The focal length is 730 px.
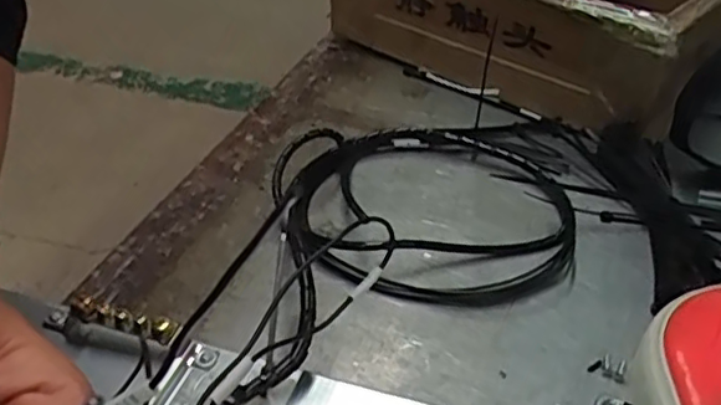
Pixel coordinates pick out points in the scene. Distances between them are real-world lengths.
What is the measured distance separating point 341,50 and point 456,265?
12.23 inches

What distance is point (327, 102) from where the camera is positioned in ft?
2.03

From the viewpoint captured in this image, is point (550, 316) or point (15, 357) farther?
point (550, 316)

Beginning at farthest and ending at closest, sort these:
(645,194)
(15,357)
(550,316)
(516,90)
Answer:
1. (516,90)
2. (645,194)
3. (550,316)
4. (15,357)

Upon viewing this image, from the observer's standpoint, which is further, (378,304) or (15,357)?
(378,304)

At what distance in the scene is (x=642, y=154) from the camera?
1.725 ft

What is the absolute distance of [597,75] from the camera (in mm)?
561

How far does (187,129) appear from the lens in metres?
1.72

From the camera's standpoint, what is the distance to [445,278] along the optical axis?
449mm

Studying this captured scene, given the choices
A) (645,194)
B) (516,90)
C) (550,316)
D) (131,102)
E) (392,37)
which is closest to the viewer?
(550,316)

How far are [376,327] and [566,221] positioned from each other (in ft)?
0.52

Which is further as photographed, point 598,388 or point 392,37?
point 392,37

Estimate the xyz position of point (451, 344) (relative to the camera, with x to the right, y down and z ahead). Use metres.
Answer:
(0.052, 0.080, 0.410)

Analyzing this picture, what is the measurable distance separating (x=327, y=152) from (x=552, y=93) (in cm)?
18.9

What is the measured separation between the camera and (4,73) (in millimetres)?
383

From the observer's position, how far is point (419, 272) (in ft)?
1.47

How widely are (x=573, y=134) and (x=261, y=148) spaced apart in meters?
0.24

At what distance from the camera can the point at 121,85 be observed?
184.5cm

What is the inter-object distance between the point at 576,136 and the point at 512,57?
82 mm

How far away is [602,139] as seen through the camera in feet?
1.82

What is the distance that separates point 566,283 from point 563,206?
7.0 centimetres

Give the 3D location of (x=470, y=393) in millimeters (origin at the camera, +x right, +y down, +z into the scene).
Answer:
(58, 101, 383)

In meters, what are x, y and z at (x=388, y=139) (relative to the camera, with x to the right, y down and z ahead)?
(0.021, -0.048, 0.556)
